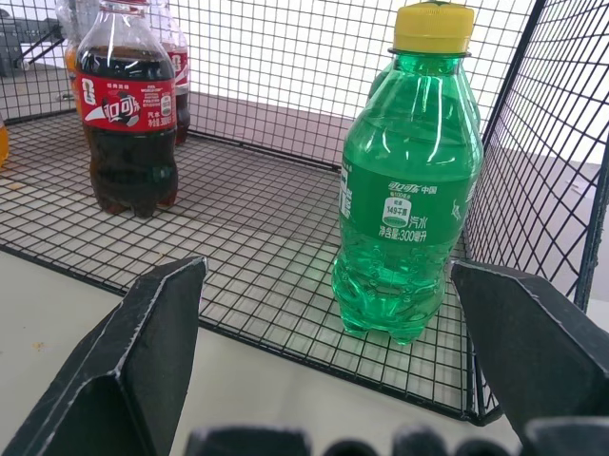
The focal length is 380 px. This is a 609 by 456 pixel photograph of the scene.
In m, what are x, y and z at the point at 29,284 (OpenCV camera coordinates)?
(-0.156, 0.034, 0.213)

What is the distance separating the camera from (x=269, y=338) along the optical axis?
20.5 cm

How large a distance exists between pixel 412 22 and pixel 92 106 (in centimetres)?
20.5

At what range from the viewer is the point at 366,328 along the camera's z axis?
20.4 cm

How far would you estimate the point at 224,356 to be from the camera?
0.627 ft

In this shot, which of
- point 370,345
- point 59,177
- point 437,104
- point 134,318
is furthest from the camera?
point 59,177

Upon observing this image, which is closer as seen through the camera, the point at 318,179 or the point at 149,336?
the point at 149,336

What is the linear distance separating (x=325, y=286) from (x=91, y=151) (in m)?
0.19

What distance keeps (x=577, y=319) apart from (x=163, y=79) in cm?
26.4

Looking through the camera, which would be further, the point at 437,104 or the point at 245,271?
the point at 245,271

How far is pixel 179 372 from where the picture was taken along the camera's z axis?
80 mm

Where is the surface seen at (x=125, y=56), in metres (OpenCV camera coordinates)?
(-0.114, -0.110, 0.240)

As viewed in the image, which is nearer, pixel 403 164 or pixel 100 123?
pixel 403 164

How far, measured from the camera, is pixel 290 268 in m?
0.26

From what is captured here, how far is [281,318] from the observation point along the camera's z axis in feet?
0.72

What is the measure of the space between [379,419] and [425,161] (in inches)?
4.73

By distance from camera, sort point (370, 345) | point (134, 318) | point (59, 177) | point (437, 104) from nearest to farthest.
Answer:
point (134, 318), point (437, 104), point (370, 345), point (59, 177)

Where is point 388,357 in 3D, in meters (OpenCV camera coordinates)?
(0.048, 0.072, 0.204)

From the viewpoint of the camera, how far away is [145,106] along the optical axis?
251 millimetres

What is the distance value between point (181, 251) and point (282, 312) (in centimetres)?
8.9

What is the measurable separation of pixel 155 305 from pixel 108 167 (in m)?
0.23

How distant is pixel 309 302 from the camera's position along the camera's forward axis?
235mm

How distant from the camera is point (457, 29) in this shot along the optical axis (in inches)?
5.50
